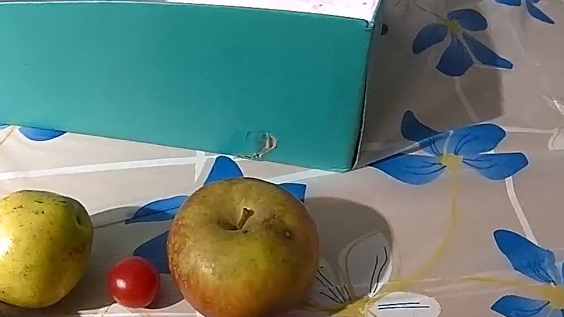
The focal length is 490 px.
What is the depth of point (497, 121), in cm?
34.6
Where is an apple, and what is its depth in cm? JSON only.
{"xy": [242, 239], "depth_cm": 20.1}
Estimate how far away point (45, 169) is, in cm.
28.3
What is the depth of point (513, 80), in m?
0.38
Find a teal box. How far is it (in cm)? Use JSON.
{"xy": [212, 21], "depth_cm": 22.0}
